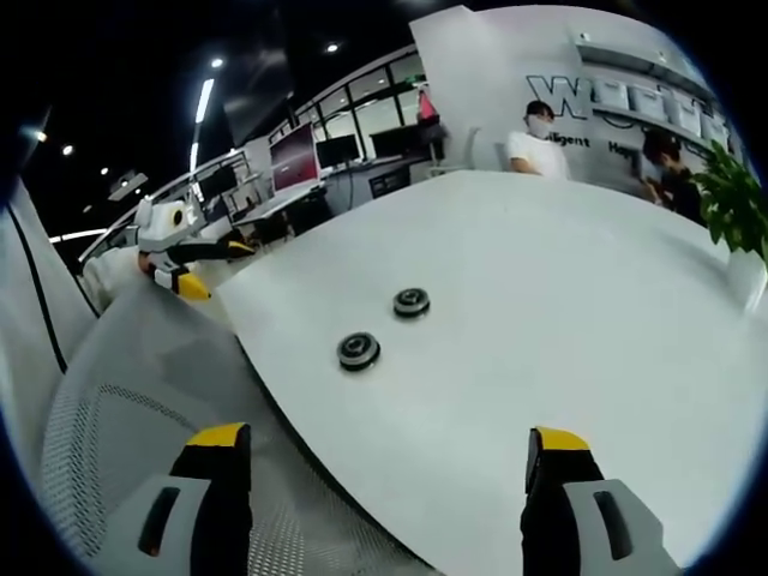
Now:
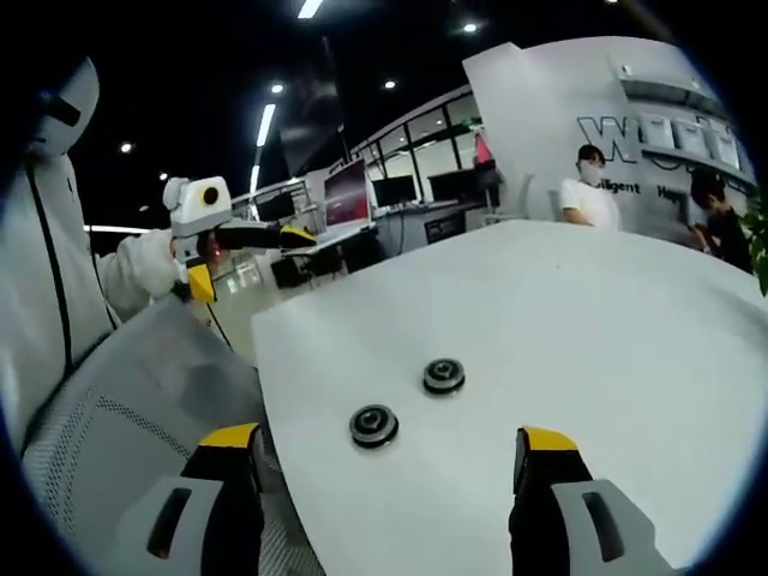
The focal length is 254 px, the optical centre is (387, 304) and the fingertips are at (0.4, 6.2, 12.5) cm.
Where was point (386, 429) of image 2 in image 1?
[370, 352]
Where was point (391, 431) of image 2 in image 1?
[375, 353]
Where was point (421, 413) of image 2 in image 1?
[396, 335]
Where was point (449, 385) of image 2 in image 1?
[416, 309]
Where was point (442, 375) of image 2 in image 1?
[409, 300]
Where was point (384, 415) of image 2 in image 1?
[367, 341]
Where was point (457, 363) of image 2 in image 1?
[422, 290]
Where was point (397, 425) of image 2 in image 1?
[379, 348]
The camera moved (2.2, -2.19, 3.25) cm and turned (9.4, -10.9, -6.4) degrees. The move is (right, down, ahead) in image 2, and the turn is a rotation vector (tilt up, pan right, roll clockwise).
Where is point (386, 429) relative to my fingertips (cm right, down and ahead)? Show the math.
Same point in image 1: (370, 352)
Lens distortion: too large to triangulate
Depth ≈ 19.6 cm
Right of the camera ≈ -0.1 cm
Down from the camera ≈ 10.6 cm
Offset = (right, down, depth) - fingertips = (-0.1, 10.6, 19.6) - (0.4, 6.2, 12.5) = (-0.5, 4.4, 7.1) cm
Between the fingers? no
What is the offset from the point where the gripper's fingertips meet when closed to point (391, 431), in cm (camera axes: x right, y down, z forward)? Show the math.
Same point in image 1: (375, 353)
Lens distortion: too large to triangulate
Depth ≈ 19.7 cm
Right of the camera ≈ 0.4 cm
Down from the camera ≈ 10.8 cm
Offset = (right, down, depth) - fingertips = (0.4, 10.8, 19.7) - (0.4, 6.2, 12.5) = (0.0, 4.6, 7.2) cm
Between the fingers? no
